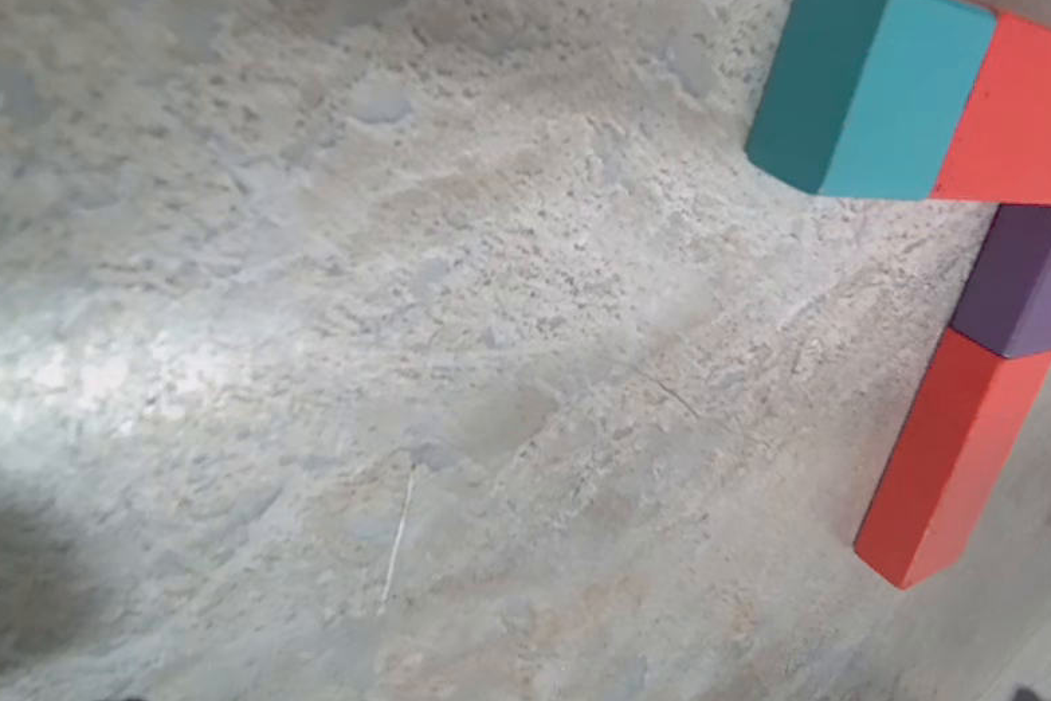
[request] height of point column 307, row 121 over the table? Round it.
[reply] approximately 0 centimeters
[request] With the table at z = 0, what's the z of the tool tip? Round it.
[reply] approximately 4 centimeters
